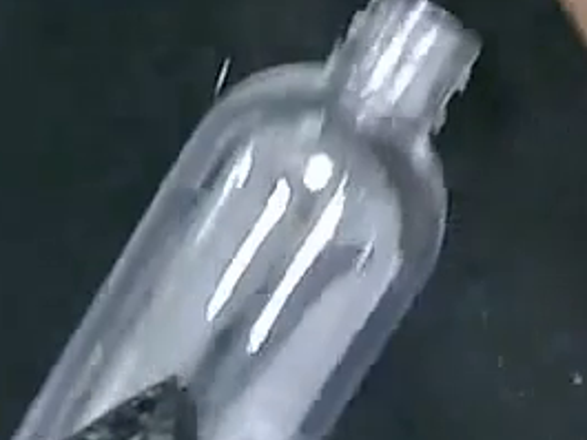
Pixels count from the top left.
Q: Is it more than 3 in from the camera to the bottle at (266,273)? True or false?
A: true
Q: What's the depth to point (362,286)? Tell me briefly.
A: Along the camera's viewing axis, point (362,286) is 7.0 in out.
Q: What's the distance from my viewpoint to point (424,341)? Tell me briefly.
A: Measured from the camera, point (424,341) is 7.1 in away.
